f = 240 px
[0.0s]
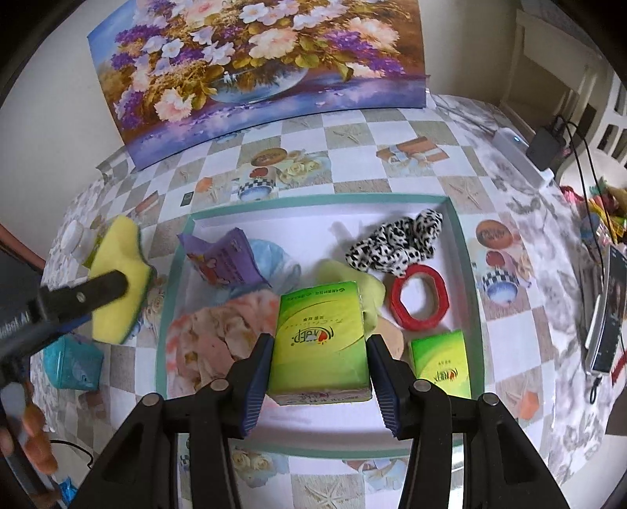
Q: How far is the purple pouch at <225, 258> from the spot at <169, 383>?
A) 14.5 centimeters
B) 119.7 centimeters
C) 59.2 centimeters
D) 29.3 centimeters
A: A) 14.5 centimeters
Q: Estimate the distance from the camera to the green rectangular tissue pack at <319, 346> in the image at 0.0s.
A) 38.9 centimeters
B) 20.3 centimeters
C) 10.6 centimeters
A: C) 10.6 centimeters
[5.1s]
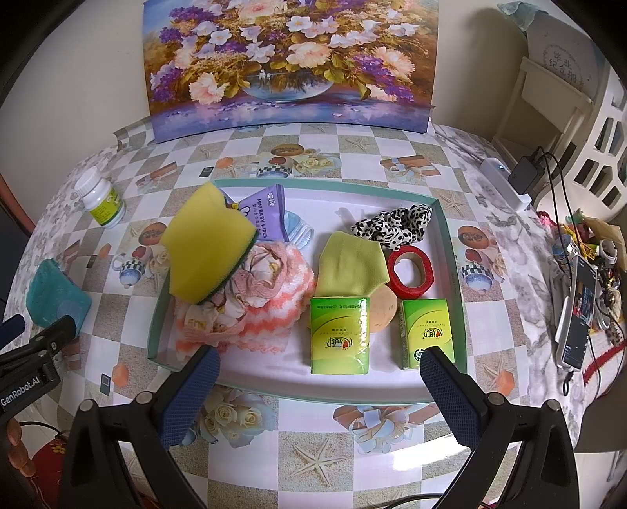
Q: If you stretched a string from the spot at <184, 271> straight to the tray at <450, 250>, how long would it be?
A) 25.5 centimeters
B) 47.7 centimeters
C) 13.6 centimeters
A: A) 25.5 centimeters
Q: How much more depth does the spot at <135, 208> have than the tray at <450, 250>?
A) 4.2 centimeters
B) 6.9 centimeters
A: B) 6.9 centimeters
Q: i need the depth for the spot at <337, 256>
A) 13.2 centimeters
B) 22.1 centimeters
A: B) 22.1 centimeters
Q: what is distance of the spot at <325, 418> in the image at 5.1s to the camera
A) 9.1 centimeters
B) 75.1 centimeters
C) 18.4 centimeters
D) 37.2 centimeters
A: C) 18.4 centimeters
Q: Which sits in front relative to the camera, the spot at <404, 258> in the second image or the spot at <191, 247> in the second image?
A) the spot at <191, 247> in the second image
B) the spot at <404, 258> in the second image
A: A) the spot at <191, 247> in the second image
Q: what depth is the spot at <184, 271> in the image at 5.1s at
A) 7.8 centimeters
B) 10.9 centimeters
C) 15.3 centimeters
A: C) 15.3 centimeters
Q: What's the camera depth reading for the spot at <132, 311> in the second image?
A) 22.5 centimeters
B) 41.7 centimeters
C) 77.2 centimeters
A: A) 22.5 centimeters
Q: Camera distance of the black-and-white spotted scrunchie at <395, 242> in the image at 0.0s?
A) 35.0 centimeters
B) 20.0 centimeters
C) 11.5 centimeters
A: B) 20.0 centimeters
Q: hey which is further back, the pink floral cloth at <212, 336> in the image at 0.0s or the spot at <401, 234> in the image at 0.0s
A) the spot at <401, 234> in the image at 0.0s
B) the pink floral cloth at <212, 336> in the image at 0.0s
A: A) the spot at <401, 234> in the image at 0.0s
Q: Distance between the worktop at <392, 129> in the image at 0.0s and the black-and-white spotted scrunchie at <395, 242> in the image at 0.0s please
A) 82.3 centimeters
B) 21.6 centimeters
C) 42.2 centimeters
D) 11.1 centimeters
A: B) 21.6 centimeters
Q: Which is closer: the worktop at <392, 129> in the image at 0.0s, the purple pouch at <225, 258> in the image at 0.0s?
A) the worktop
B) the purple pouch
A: B) the purple pouch
